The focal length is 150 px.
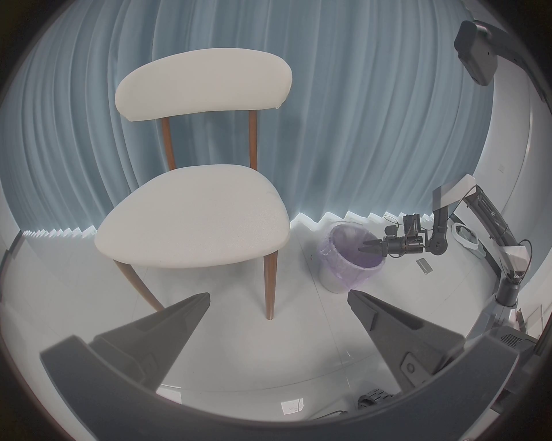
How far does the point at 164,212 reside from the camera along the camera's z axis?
27.2 centimetres

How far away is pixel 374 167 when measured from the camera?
0.758 meters

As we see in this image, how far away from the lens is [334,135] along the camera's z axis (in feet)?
2.185

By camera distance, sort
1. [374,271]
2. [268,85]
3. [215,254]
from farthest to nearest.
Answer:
[374,271]
[268,85]
[215,254]

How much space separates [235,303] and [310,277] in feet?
1.220

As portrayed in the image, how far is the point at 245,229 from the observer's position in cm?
26.6

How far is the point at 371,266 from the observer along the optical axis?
52.6 centimetres

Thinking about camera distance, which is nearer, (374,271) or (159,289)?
(374,271)

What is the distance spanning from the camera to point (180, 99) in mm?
302

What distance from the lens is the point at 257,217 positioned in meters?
0.294

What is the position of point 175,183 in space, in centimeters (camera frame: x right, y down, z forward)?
(-27.5, -10.5, 35.4)

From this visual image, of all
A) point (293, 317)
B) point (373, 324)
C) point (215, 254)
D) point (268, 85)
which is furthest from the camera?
point (293, 317)

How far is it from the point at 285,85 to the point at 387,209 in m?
1.171

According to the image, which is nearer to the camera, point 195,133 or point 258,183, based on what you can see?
point 258,183

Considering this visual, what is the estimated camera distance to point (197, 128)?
0.524m

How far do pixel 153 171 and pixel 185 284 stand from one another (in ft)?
1.859

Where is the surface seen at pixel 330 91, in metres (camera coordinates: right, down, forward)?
(0.249, -0.593, 0.521)

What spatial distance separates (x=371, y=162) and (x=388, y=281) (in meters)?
0.677

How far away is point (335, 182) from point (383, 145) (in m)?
0.368

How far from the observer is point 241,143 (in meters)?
0.624

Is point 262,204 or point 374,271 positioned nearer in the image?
point 262,204

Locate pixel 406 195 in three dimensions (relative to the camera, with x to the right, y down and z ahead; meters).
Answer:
(1.024, -0.202, 0.921)

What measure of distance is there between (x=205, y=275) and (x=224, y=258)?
57.7 cm
